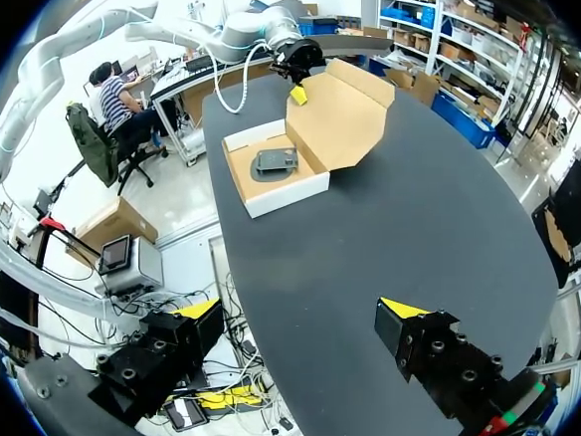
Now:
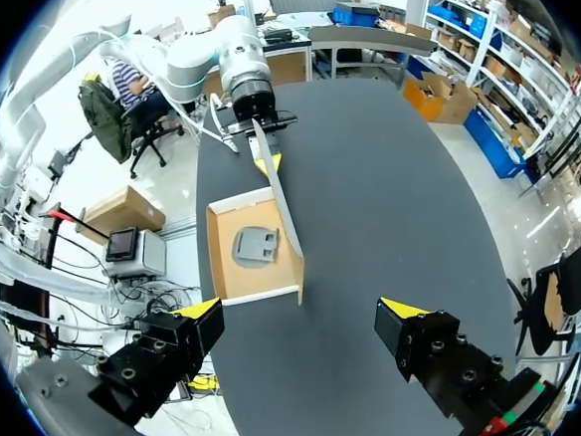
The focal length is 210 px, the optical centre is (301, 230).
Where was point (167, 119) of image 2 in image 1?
[149, 145]
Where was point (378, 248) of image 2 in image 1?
[387, 154]
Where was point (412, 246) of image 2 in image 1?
[414, 152]
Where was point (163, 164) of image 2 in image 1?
[151, 184]
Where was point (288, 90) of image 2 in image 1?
[274, 77]
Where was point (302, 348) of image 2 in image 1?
[348, 242]
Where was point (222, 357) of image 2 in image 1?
[250, 281]
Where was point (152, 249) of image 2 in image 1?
[148, 256]
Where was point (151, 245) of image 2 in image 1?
[147, 252]
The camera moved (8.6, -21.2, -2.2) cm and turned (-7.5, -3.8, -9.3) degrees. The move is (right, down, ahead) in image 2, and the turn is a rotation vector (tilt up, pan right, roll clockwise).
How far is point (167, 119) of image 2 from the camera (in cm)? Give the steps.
Match in image 1: (149, 145)
Lens distortion: too large to triangulate
Estimated depth ≈ 172.0 cm
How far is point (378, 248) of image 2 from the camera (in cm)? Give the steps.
Match in image 1: (387, 154)
Lens distortion: too large to triangulate
Estimated depth ≈ 38.4 cm
